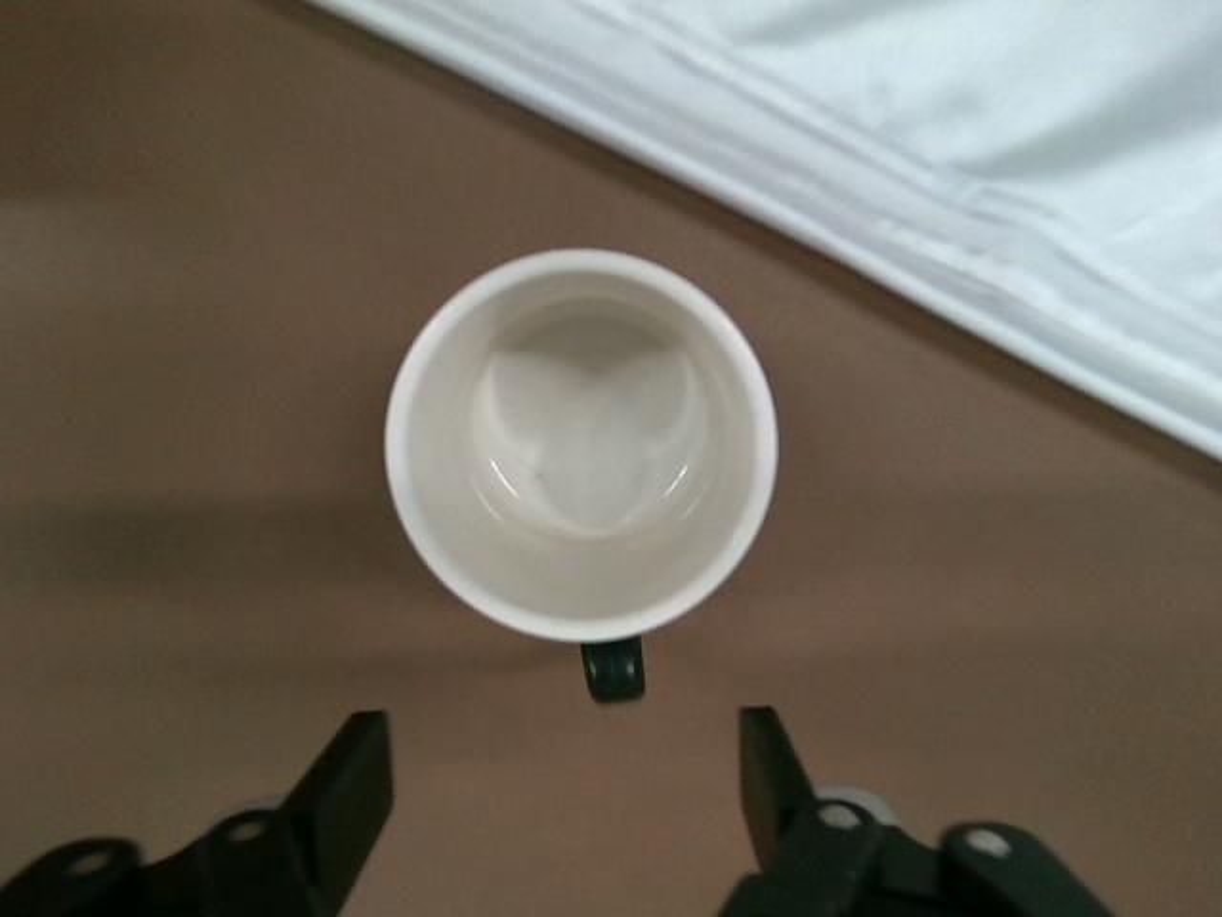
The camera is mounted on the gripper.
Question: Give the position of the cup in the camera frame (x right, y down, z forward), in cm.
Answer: (-1.0, -1.4, 23.8)

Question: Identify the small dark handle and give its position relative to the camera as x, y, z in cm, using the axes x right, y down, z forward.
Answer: (-0.1, 6.7, 24.4)

